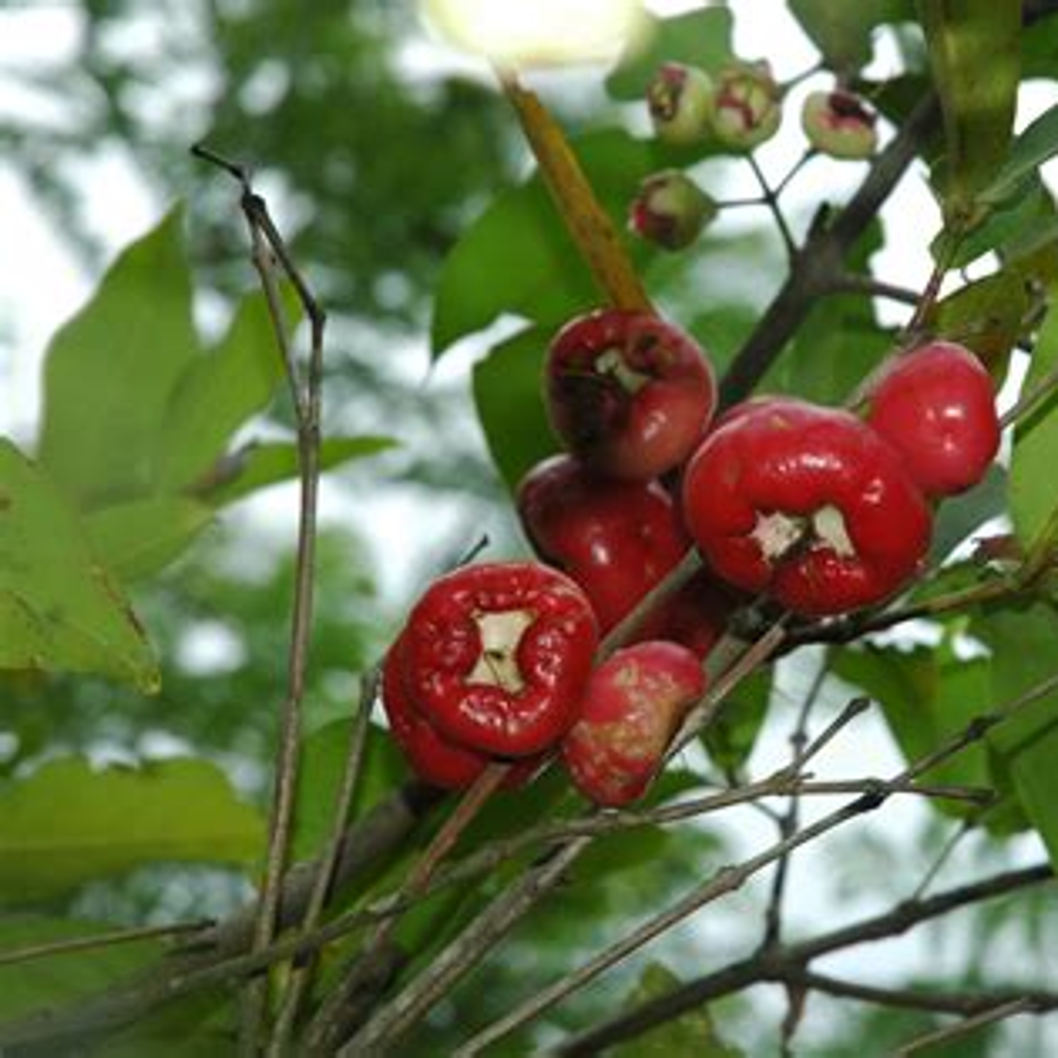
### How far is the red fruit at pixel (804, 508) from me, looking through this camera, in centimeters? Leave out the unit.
65.8

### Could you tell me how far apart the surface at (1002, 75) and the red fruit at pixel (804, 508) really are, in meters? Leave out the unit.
0.110

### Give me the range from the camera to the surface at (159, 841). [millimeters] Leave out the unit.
825

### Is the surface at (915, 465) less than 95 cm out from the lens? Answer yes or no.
yes

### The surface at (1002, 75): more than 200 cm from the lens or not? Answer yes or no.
no

